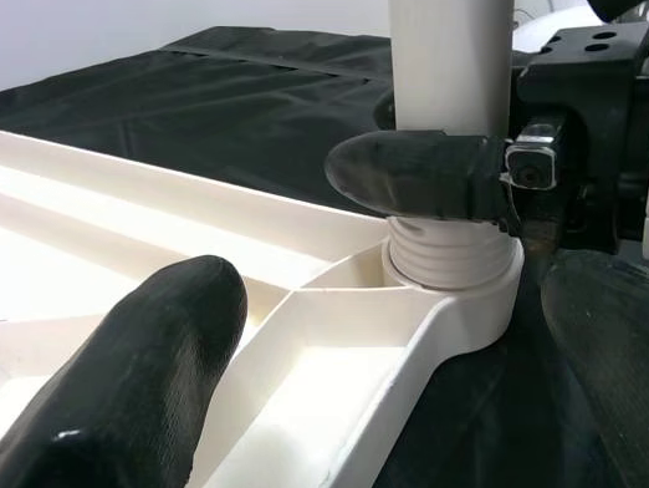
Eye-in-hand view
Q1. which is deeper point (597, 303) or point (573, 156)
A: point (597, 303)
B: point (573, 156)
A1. B

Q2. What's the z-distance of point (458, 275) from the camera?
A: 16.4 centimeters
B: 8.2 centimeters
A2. A

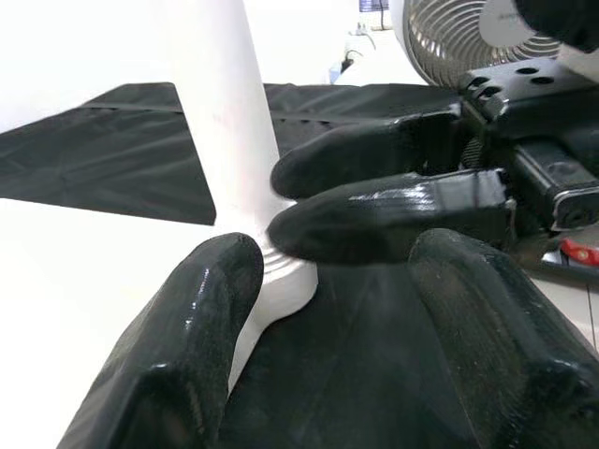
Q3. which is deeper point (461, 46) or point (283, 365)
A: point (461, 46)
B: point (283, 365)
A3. A

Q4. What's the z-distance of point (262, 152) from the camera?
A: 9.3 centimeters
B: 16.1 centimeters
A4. B

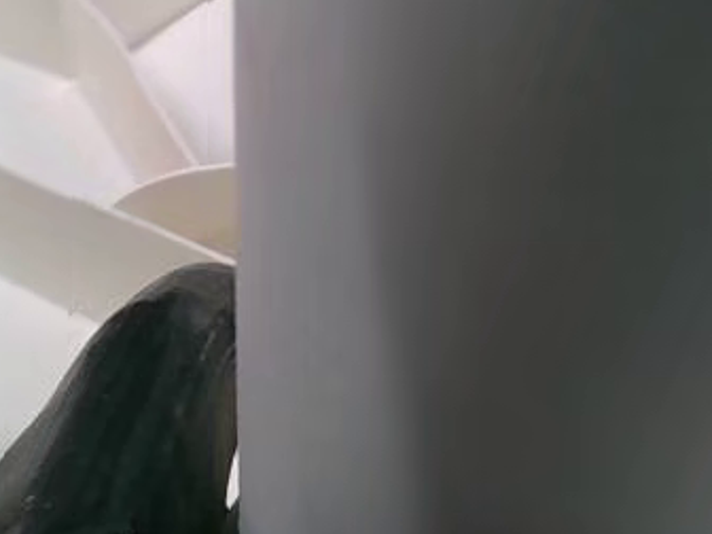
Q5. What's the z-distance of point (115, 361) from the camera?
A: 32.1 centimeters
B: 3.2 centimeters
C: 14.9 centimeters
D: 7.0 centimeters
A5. D

